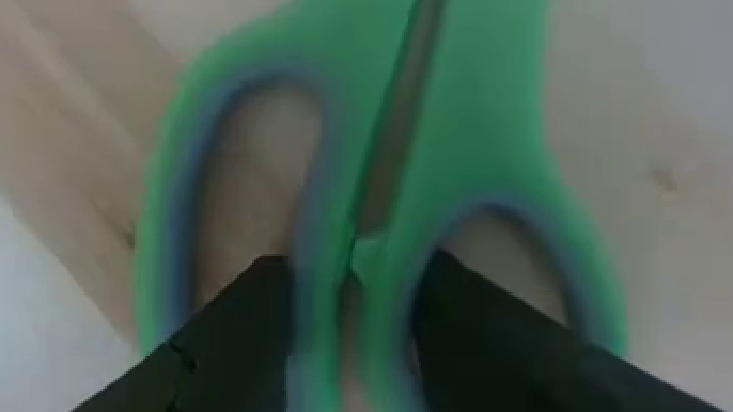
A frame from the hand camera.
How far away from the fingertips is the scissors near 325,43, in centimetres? 4.1
